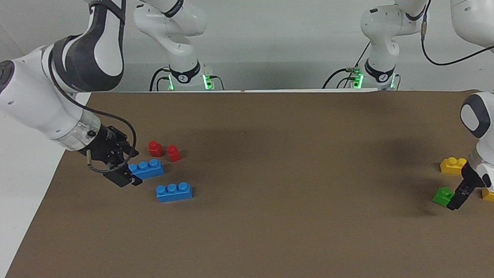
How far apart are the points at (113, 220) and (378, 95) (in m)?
1.003
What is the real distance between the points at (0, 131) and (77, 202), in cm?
45.4
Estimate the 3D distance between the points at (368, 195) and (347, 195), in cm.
6.7
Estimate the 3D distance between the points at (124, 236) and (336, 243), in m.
0.599
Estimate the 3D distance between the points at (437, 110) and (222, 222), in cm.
87.8
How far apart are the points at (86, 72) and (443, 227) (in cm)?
95.7
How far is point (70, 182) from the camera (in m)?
0.990
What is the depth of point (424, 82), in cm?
208.6
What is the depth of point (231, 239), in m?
0.900
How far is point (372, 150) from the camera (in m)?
1.087
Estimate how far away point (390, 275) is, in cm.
85.0
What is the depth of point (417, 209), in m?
0.957
